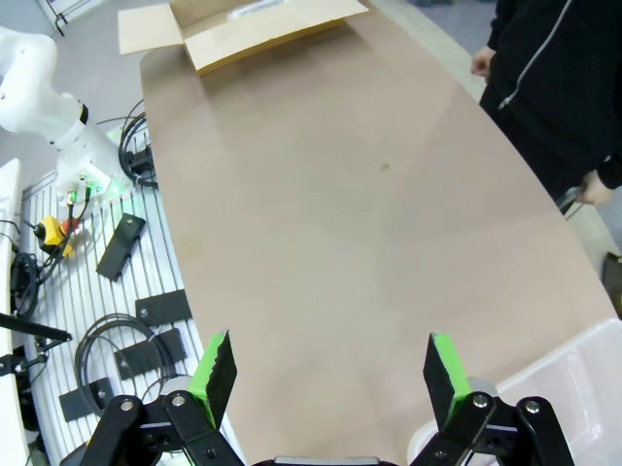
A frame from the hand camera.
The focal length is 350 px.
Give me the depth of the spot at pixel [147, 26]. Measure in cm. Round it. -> 60 centimeters.
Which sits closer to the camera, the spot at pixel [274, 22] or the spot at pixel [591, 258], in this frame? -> The spot at pixel [274, 22].
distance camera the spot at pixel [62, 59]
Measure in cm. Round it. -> 237 centimeters.
